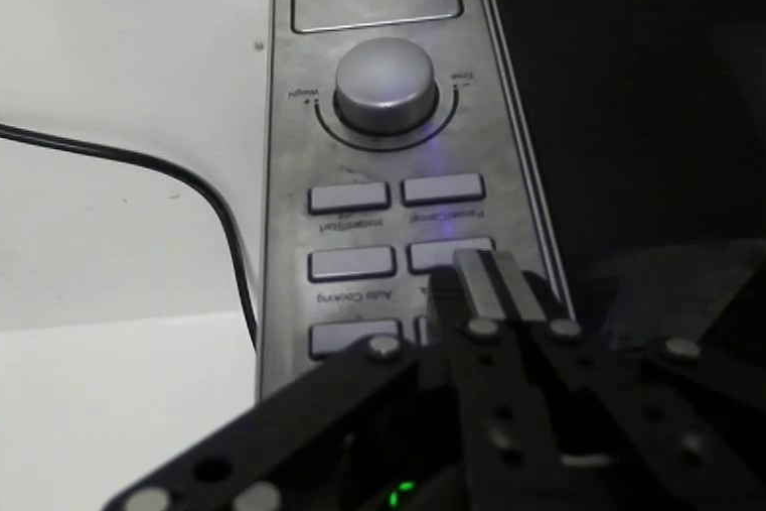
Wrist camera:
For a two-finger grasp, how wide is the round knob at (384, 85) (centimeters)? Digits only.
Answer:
3.1
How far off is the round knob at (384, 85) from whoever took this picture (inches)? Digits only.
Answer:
8.1
